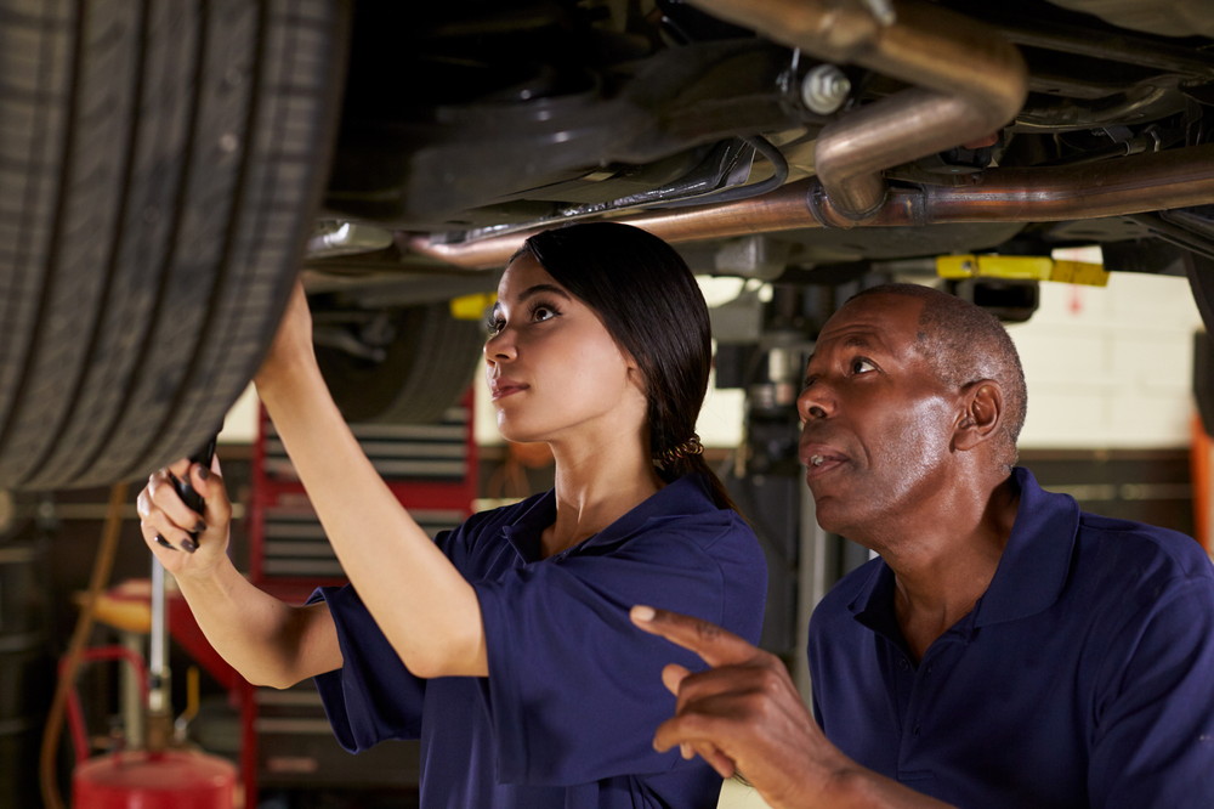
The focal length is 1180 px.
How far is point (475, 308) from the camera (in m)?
2.34
